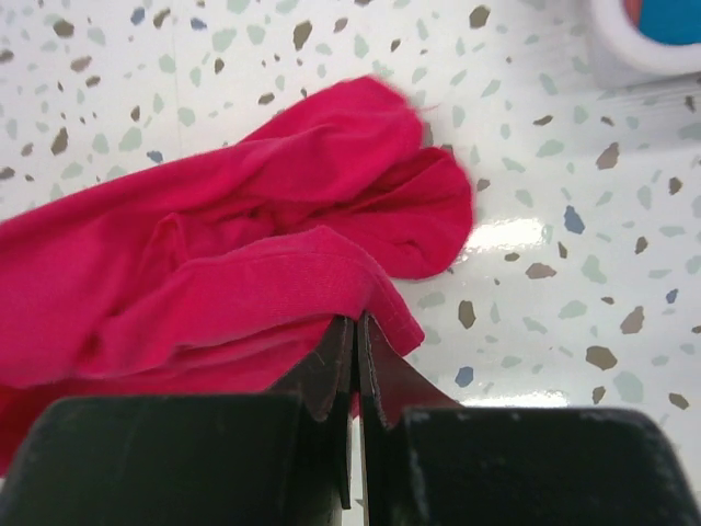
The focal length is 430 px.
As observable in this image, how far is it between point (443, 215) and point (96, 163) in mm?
295

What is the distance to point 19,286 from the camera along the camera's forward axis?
0.22m

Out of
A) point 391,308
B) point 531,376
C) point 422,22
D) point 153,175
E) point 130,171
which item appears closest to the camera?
point 391,308

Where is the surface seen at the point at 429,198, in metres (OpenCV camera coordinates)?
(0.049, -0.049, 0.297)

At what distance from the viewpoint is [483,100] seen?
0.33m

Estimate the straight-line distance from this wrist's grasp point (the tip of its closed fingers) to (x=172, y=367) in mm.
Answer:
107

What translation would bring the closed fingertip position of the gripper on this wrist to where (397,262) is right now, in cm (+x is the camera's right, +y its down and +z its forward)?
(2.7, -2.3, 14.9)

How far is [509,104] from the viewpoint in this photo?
32.3 centimetres

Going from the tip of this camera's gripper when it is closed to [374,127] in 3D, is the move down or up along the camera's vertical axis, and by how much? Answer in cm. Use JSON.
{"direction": "up", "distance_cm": 10.9}

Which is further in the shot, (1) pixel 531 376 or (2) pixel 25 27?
(2) pixel 25 27

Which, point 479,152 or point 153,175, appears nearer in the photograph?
point 153,175

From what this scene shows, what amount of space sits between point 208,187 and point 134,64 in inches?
7.75

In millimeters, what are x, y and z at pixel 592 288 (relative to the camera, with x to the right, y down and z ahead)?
(167, 14, 308)

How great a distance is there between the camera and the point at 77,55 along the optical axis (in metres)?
0.37

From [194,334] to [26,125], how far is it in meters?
0.34

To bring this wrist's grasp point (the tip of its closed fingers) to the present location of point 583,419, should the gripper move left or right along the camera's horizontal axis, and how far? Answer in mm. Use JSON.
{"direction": "right", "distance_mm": 18}

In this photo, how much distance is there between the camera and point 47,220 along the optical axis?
9.00 inches

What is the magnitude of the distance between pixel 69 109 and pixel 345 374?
0.41m

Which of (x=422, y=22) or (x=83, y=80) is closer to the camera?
(x=422, y=22)

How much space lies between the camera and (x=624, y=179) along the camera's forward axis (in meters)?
0.31

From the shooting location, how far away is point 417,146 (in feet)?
0.94

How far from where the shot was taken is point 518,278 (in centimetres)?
31.5

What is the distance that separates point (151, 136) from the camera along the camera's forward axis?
14.16 inches

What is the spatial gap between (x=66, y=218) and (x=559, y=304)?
319 mm

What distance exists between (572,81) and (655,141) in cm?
7.4

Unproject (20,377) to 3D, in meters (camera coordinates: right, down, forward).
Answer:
(-0.167, 0.053, 0.209)

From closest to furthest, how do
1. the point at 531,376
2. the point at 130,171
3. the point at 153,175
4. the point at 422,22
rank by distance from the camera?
the point at 153,175 < the point at 531,376 < the point at 422,22 < the point at 130,171
